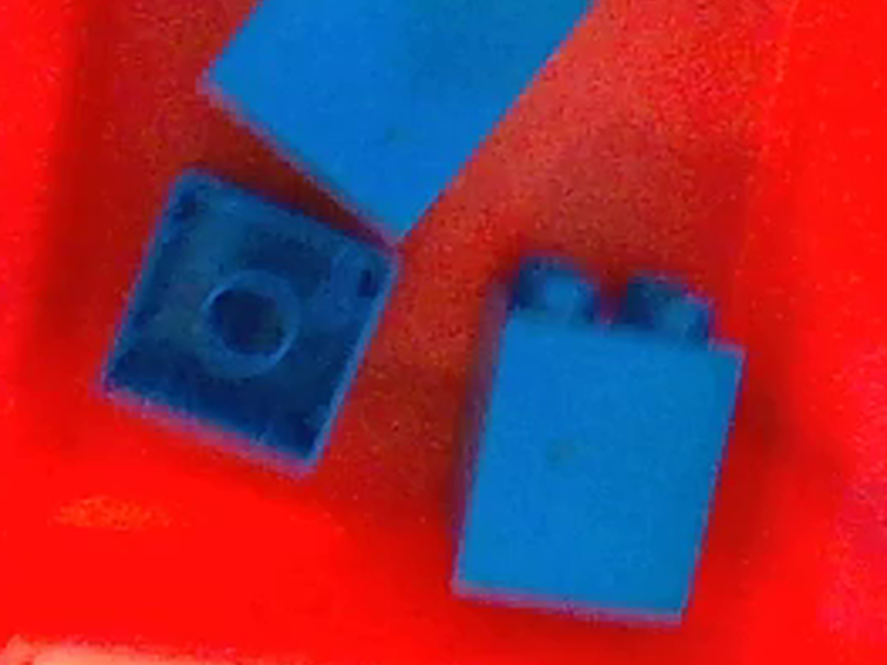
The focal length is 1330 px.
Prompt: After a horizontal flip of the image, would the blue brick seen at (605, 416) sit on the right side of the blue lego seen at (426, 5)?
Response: no

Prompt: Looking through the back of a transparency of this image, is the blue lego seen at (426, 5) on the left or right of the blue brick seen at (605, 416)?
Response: right

